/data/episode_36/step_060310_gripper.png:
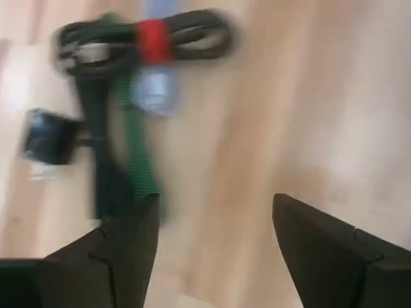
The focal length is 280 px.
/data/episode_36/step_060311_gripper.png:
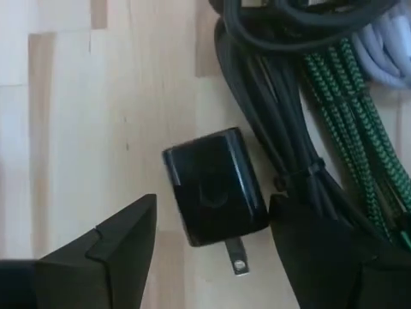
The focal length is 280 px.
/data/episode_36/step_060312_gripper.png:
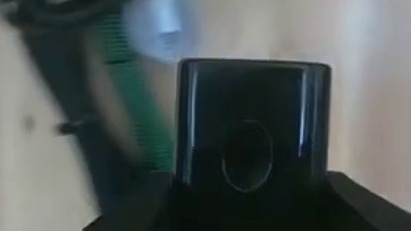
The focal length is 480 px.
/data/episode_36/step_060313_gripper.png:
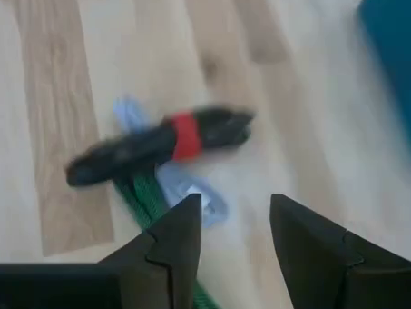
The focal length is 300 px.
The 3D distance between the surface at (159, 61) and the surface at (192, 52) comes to 1.1 in.
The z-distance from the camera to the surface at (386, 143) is 9.9 in.
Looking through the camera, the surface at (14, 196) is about 8.0 in away.
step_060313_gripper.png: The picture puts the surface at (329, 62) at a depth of 10.4 in.
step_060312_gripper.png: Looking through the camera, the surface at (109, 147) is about 9.1 in away.
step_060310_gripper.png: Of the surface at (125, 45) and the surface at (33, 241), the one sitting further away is the surface at (33, 241).
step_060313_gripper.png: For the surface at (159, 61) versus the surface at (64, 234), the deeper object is the surface at (159, 61).
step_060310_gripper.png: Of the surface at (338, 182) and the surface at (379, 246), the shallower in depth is the surface at (379, 246).
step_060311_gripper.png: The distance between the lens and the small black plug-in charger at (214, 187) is 4.0 in.
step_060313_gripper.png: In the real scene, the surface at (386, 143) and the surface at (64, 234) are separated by 10.5 in, point to point.
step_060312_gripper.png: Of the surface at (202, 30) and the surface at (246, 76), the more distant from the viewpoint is the surface at (202, 30).
